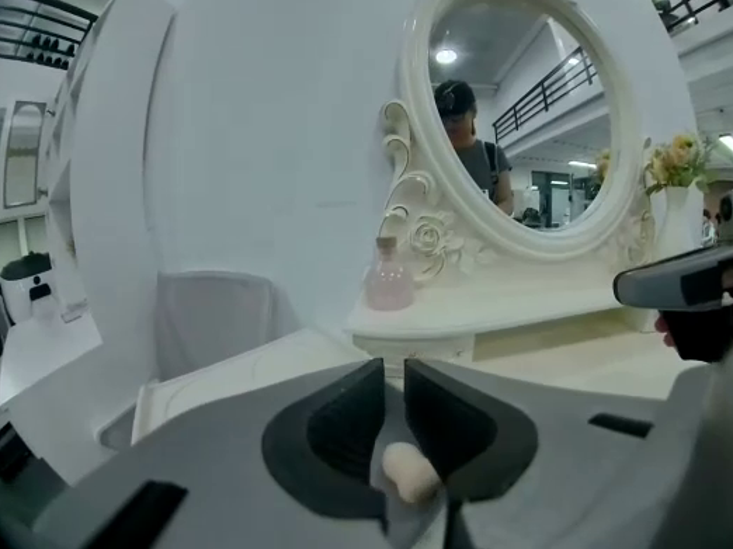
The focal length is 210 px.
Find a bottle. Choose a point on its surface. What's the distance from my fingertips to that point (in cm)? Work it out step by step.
Where the fingertips would meet: at (403, 354), depth ≈ 11.0 cm
Bottle: at (388, 281), depth ≈ 30.6 cm
Forward = object depth - fingertip depth = 30.6 - 11.0 = 19.6 cm
Right of the fingertips ≈ -0.8 cm
Down from the fingertips ≈ -1.7 cm
Total distance = sqrt(forward^2 + right^2 + down^2) = sqrt(19.6^2 + (-0.8)^2 + (-1.7)^2) = 19.7 cm
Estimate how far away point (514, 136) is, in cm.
462.0
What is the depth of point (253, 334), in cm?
39.0
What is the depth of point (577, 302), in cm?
26.2
